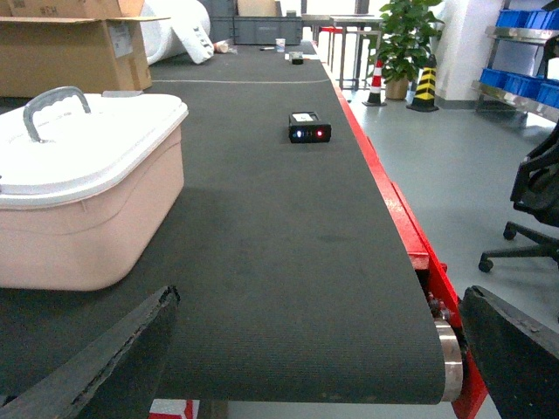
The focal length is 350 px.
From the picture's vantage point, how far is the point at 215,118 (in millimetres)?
1016

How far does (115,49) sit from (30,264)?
1032 millimetres

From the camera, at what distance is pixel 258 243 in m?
0.487

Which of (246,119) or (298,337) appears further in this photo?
(246,119)

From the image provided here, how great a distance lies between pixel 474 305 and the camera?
0.093 m

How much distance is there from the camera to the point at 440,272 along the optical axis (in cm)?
42.3

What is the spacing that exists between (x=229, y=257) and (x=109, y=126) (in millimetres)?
221

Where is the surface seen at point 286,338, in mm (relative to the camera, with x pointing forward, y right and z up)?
(358, 0, -124)

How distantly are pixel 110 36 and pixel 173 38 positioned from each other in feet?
2.676

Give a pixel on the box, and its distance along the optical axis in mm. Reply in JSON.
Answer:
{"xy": [79, 236], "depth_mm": 338}

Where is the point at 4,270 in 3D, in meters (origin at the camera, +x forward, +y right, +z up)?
(0.364, -0.294, -0.055)

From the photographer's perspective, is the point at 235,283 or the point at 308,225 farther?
the point at 308,225

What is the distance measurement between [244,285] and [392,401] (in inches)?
7.83

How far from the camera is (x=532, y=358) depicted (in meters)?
0.074

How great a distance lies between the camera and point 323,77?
5.169 feet

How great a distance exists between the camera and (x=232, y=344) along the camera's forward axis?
35.4 centimetres

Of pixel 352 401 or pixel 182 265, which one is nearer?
pixel 352 401

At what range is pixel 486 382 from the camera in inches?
3.78
